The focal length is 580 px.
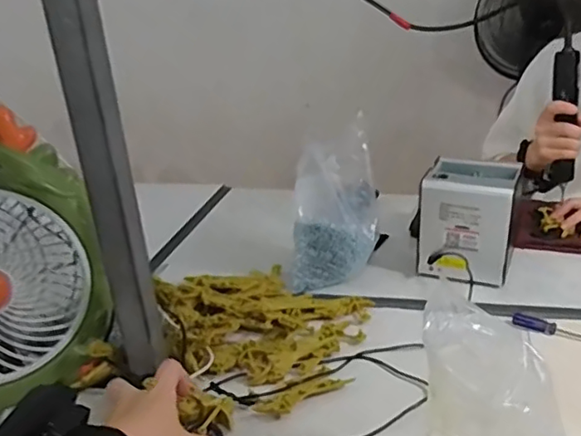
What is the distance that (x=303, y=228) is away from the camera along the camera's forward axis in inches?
30.79

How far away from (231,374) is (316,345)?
0.319ft

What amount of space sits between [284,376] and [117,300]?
0.605ft

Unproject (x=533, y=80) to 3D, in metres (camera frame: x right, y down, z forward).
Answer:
(0.440, -0.247, 1.018)

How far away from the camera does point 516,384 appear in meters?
0.364

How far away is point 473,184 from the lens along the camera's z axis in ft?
2.416

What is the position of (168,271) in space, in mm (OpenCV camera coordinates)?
(-170, 80, 871)

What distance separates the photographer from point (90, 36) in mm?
507

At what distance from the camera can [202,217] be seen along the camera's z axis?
1.040 m

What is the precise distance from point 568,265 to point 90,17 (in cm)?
68.4

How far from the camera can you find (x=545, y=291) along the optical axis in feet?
2.528

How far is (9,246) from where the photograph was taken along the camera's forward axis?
661 millimetres

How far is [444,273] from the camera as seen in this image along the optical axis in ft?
2.539

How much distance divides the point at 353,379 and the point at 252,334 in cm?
14.9

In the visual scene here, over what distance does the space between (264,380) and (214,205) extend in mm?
519

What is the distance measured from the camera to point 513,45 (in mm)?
1821

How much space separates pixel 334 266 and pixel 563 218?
0.397 metres

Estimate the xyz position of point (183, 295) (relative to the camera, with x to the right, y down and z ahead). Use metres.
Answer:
(-0.131, 0.101, 0.762)
